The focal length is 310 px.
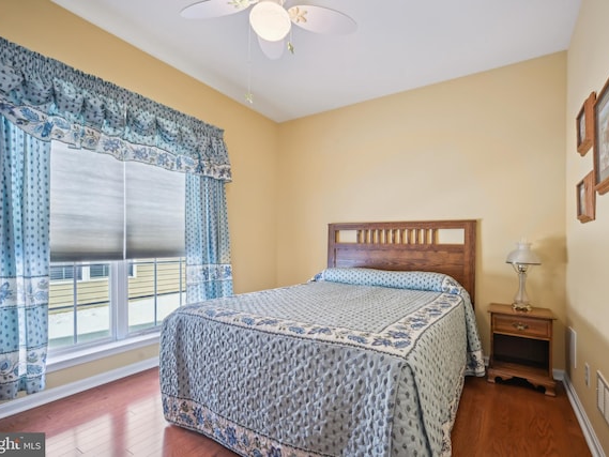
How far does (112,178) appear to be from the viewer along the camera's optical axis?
8.27 feet

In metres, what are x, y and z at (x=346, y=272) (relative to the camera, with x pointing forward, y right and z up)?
(3.05, 0.41, -0.43)

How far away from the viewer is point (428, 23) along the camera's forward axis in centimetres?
221

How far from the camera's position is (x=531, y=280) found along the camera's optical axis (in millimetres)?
2551

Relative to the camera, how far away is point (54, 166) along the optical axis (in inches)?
86.5

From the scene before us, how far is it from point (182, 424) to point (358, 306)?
48.9 inches

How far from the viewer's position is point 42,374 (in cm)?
201

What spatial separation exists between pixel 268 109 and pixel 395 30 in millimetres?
1845

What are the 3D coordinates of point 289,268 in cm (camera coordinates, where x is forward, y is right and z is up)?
(400, -19, -51)

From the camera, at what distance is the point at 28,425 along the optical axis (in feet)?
6.18

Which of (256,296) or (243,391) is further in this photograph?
(256,296)

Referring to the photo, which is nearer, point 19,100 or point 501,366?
point 19,100

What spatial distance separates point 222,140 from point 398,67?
1.84 metres

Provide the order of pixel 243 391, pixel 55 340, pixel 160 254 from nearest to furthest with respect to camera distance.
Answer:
1. pixel 243 391
2. pixel 55 340
3. pixel 160 254

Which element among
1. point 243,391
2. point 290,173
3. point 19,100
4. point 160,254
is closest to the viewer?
point 243,391

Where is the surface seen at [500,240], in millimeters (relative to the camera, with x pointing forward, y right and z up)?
(2695, 1731, -105)

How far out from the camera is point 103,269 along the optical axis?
2.53 meters

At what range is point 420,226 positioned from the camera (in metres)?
3.07

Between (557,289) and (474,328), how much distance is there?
0.78m

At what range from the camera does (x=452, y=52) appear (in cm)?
256

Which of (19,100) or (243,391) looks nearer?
(243,391)

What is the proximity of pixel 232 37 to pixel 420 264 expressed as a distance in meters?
2.56

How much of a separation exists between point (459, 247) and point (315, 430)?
86.0 inches
